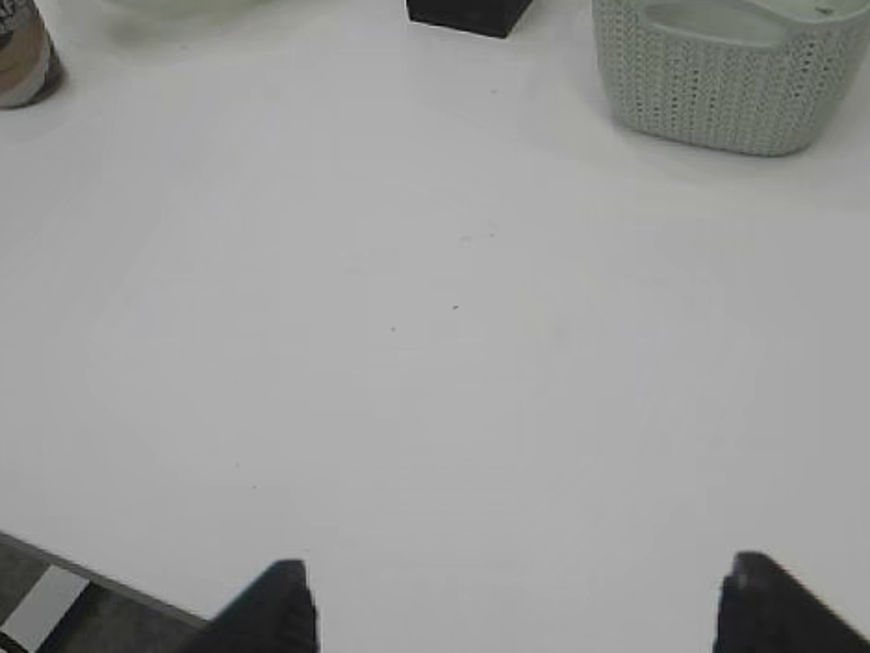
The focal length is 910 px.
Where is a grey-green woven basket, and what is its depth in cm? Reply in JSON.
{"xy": [742, 65], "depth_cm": 46.4}
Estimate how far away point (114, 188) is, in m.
0.519
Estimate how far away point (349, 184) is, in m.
0.516
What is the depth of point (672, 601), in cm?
35.4
